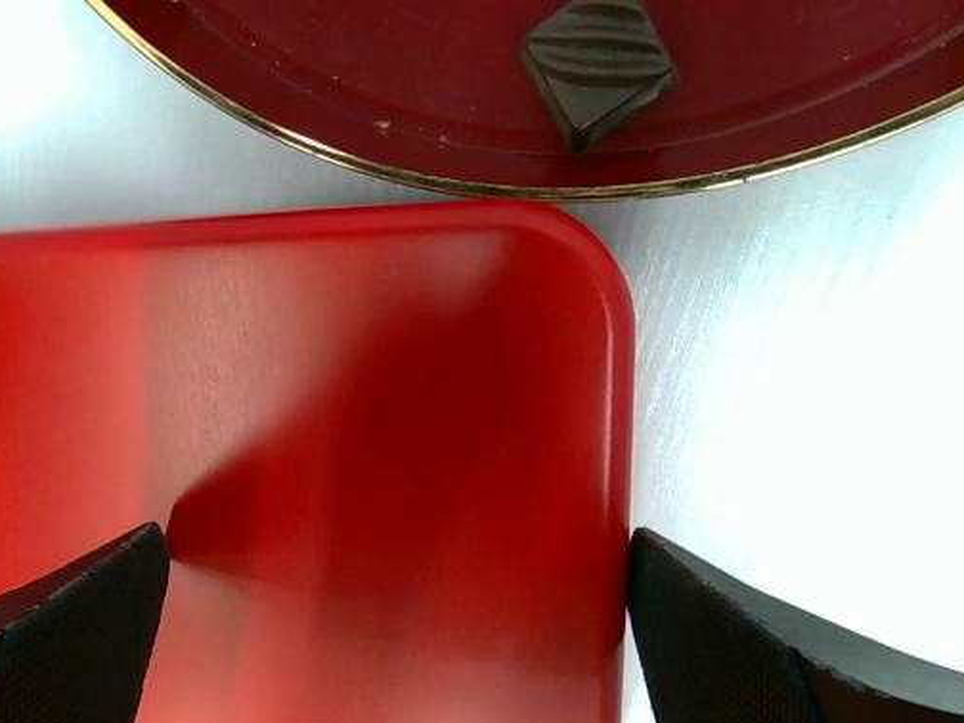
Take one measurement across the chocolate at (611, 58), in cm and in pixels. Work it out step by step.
Physical size ≈ 2.5 cm
Edges: (543, 94), (658, 34)
Size in pixels = √((658 − 543)² + (94 − 34)²) = 130 px
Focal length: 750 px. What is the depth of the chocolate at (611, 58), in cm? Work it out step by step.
Distance = focal length × physical size ÷ size in pixels = 750 × 2.5 ÷ 130 = 14.4 cm
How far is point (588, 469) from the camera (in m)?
0.128
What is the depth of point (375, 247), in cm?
12.6
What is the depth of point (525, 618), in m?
0.136
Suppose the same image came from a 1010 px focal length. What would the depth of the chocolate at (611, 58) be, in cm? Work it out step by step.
Distance = focal length × physical size ÷ size in pixels = 1010 × 2.5 ÷ 130 = 19.4 cm
